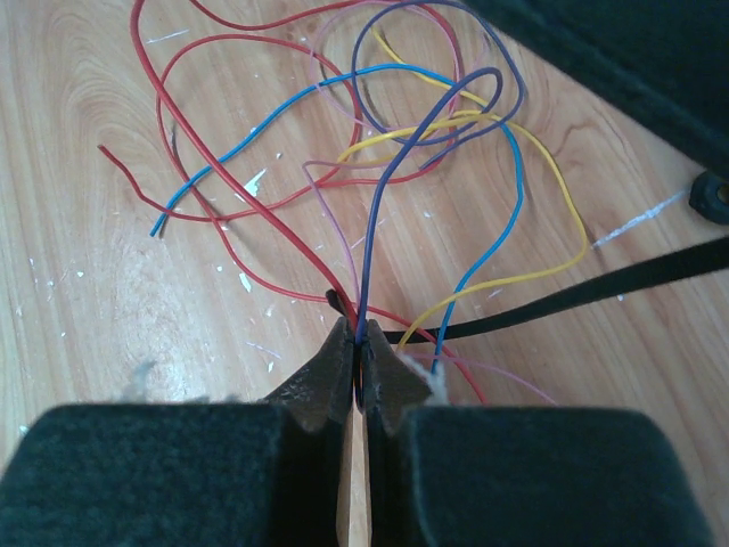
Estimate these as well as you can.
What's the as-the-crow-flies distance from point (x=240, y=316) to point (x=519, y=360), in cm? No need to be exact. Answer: 12 centimetres
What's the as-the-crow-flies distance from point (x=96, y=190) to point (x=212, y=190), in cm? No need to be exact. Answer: 6 centimetres
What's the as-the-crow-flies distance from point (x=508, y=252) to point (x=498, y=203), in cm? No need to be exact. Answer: 2 centimetres
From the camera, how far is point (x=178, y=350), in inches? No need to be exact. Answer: 7 inches
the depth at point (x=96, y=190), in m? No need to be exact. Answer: 0.21 metres
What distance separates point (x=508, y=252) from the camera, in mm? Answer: 183 millimetres
